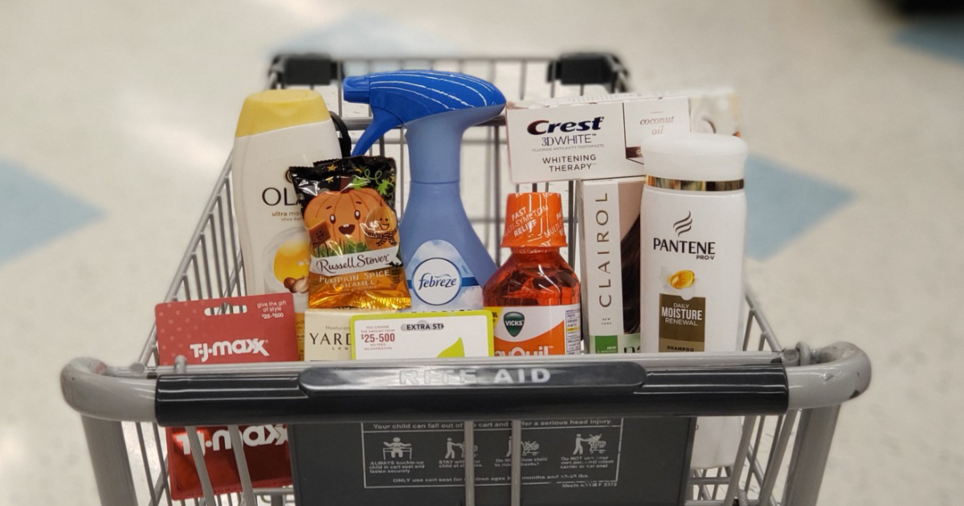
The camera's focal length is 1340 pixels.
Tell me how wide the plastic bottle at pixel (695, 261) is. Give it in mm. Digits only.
61
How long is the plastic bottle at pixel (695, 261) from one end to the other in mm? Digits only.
206
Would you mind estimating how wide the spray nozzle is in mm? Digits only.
33
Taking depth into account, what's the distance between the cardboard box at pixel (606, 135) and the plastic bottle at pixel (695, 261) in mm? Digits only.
125
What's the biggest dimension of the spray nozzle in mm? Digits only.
102
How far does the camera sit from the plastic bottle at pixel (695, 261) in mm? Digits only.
823
